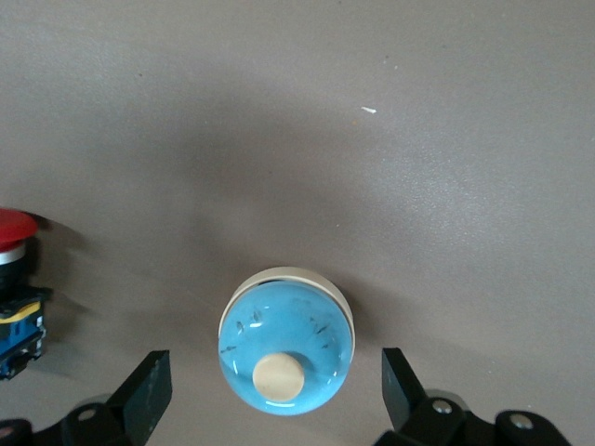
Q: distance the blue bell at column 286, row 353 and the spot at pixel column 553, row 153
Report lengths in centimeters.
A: That's roughly 14.4 centimeters.
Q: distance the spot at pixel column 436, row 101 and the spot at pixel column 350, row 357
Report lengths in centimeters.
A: That's roughly 11.7 centimeters.
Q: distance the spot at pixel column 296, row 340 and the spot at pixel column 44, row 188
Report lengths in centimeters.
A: That's roughly 14.1 centimeters.
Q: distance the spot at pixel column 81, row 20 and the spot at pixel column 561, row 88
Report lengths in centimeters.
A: That's roughly 21.3 centimeters.
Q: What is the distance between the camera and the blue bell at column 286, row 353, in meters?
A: Its depth is about 0.141 meters.
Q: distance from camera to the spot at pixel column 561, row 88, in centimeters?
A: 15.3 centimeters.
